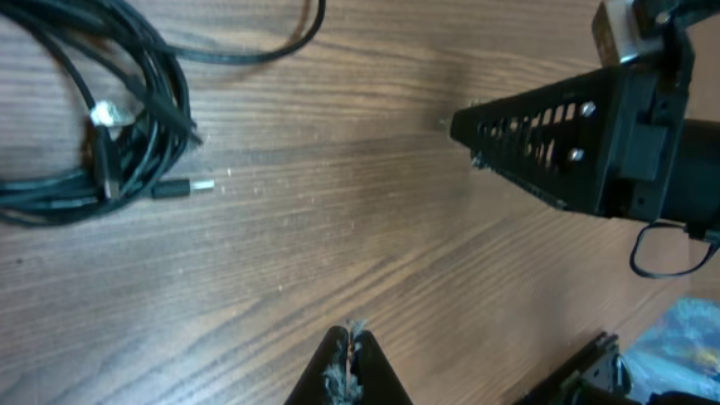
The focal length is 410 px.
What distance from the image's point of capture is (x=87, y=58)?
19.3 cm

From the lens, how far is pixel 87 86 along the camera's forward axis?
0.193 meters

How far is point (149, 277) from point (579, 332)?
1.724 feet

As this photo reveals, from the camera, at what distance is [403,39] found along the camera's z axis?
321mm

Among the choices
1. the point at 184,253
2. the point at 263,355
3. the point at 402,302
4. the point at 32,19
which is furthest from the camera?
the point at 402,302

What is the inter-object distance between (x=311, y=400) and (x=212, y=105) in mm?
204

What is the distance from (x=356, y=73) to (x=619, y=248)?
518 millimetres

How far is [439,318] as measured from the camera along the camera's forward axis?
1.179 feet

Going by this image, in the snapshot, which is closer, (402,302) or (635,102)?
(635,102)

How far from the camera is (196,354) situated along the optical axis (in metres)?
0.231

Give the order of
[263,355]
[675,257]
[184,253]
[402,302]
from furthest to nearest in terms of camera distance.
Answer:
[675,257] → [402,302] → [263,355] → [184,253]

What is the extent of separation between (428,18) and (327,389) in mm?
333

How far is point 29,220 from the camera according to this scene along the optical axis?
0.182 m

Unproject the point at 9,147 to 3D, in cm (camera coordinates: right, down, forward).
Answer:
(-15.5, -2.4, 17.7)

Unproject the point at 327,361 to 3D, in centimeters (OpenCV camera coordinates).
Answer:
(-0.6, 2.9, 7.4)

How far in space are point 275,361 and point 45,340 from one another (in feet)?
0.407

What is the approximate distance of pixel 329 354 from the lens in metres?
0.077

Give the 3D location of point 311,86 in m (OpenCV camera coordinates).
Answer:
(-0.032, -0.077, 0.271)

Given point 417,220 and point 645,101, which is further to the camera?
point 417,220

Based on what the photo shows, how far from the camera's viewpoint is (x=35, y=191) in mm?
168

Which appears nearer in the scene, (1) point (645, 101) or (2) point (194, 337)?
(1) point (645, 101)

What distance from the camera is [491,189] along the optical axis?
39.9 centimetres

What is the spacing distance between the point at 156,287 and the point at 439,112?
0.831ft
